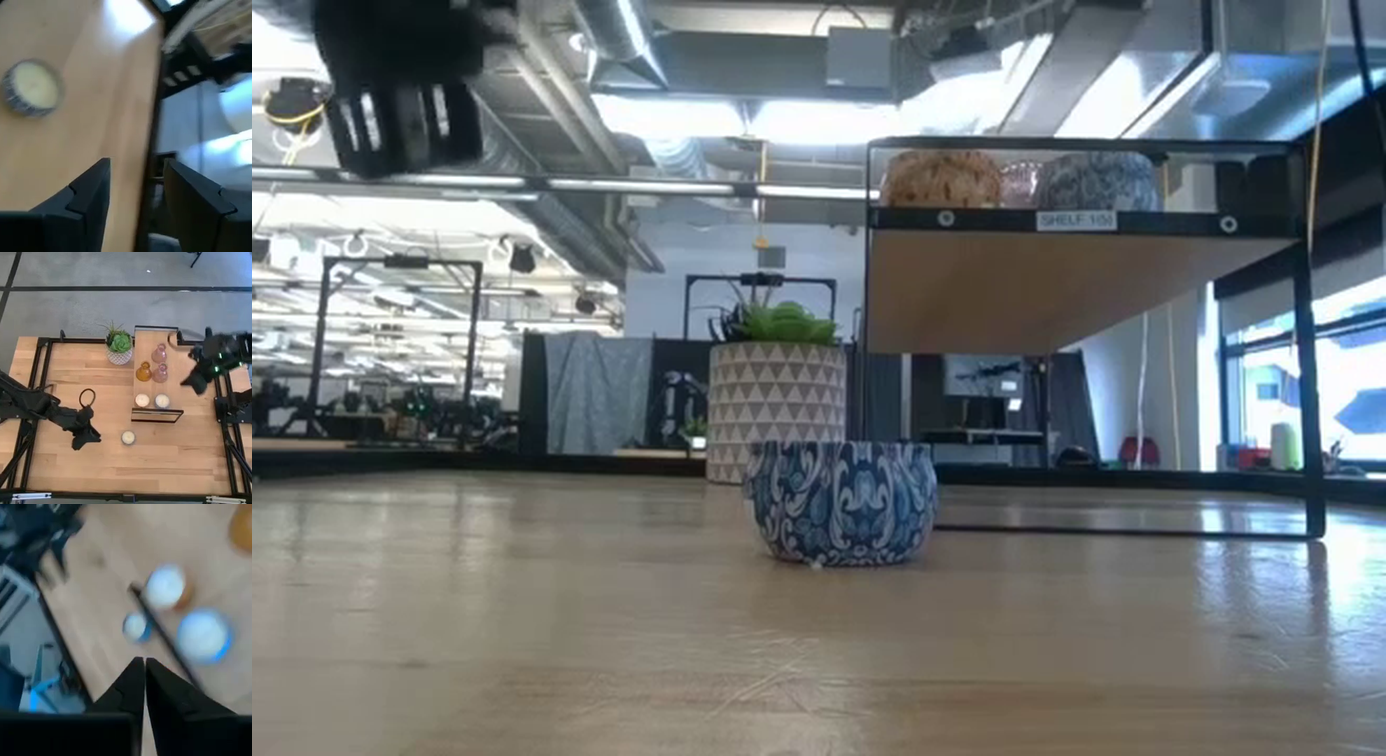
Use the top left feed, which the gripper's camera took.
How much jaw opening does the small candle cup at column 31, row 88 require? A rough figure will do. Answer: 6 centimeters
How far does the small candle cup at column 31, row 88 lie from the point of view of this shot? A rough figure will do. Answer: 24 centimeters
